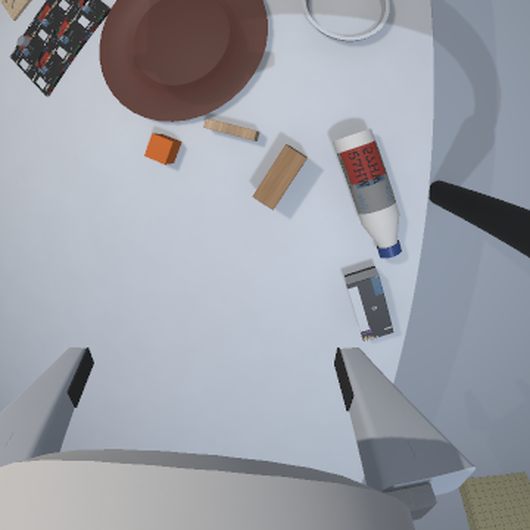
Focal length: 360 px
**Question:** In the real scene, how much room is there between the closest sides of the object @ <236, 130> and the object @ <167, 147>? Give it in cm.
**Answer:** around 4.2 centimeters

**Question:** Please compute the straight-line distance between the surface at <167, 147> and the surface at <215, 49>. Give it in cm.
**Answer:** around 14.7 centimeters

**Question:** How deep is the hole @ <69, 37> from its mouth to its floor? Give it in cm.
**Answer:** around 0.3 centimeters

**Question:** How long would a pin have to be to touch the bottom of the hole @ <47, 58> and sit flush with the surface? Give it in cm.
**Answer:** around 0.6 centimeters

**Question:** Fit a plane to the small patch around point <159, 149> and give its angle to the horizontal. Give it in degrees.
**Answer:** around 1 degree

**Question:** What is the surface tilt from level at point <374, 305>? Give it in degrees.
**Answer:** around 0 degrees

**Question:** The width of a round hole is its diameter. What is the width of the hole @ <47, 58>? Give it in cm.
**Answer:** around 4.3 centimeters

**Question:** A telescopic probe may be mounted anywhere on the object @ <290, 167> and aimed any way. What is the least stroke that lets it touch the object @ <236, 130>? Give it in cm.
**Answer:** around 3.6 centimeters

